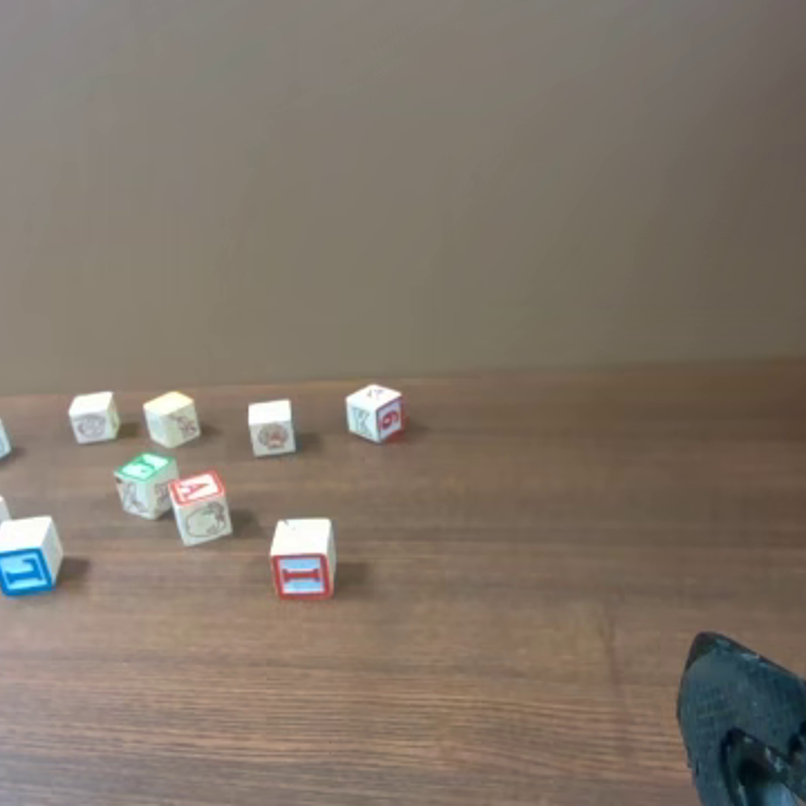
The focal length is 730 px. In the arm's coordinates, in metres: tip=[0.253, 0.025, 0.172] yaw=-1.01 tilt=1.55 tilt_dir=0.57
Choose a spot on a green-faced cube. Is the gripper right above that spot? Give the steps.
Green-faced cube: at (146, 473)
Going straight down, the gripper lands: below the picture
Gap right in the picture ≈ -0.137 m
Gap up in the picture ≈ 0.325 m
Picture right, in the arm's axes = (cos(yaw), sin(yaw)) = (cos(-1.01), sin(-1.01)) = (0.532, -0.847)
Picture up, in the arm's axes = (-sin(yaw), cos(yaw)) = (0.847, 0.532)
Move = gap right × picture right + gap up × picture up = -0.137 × (0.532, -0.847) + 0.325 × (0.847, 0.532) = (0.202, 0.289) m
New position = tip + move = (0.253, 0.025) + (0.202, 0.289) = (0.455, 0.314) m
Distance to move = √(0.202² + 0.289²) = 0.353 m
Lined up (within 0.02 m)? 0.353 ≥ 0.02, so no
